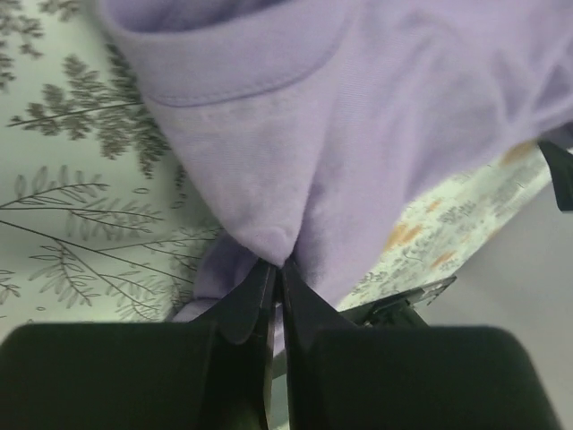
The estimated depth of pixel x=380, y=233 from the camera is 17.3 cm.
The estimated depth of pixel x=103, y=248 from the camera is 12.4 cm.
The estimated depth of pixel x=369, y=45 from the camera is 12.4 cm.
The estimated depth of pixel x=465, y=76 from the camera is 15.2 cm.
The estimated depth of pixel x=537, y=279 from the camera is 66.8 cm.
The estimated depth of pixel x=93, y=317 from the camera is 14.7 cm.
